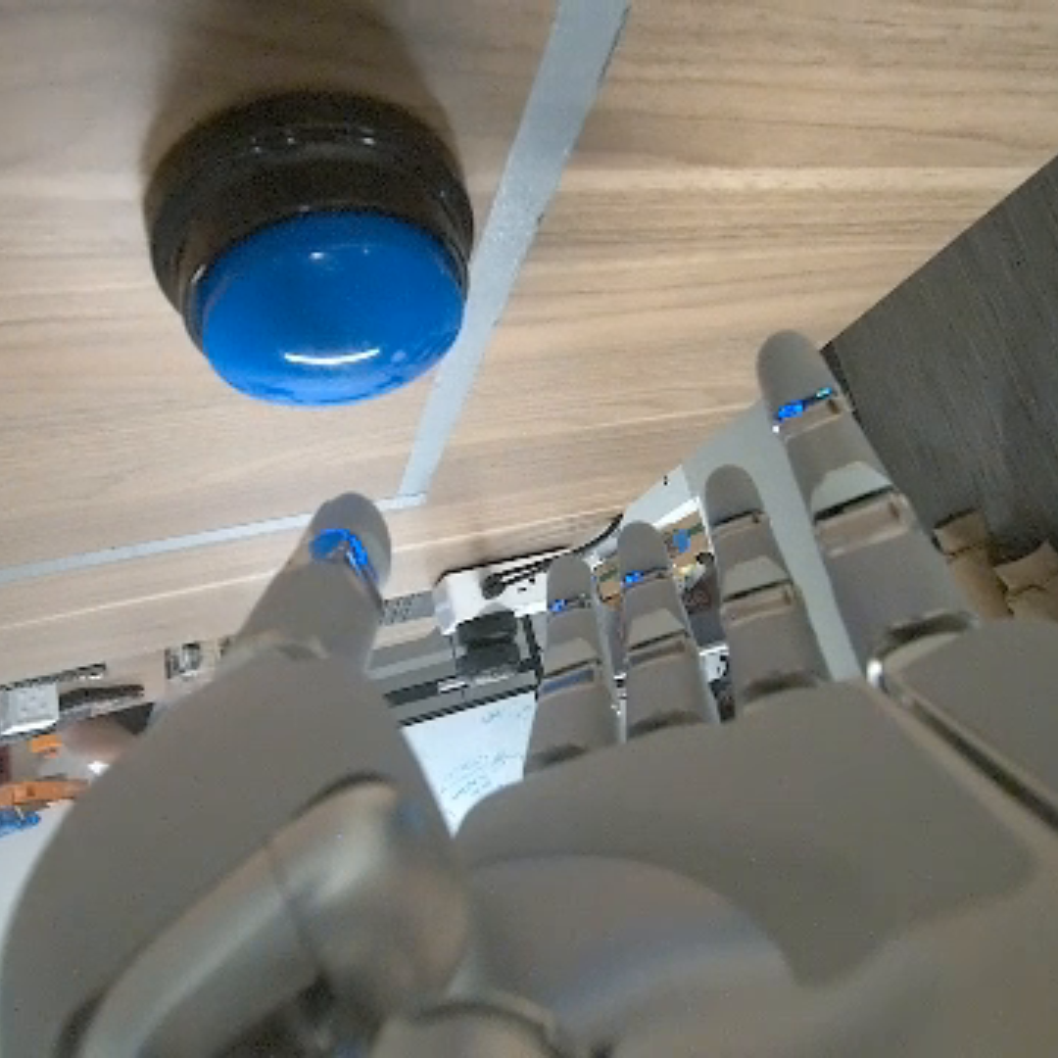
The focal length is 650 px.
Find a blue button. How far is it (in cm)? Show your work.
Pixel: (330, 298)
Endpoints: (202, 336), (457, 280)
Size in pixels = √((457 - 202)² + (336 - 280)²) = 261 px
Real size ≈ 6.6 cm
Distance from the camera = focal length × real size / size in pixels = 650 × 6.6 / 261 = 16.4 cm
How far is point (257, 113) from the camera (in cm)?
14.6
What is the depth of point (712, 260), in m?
0.26
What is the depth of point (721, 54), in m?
0.17
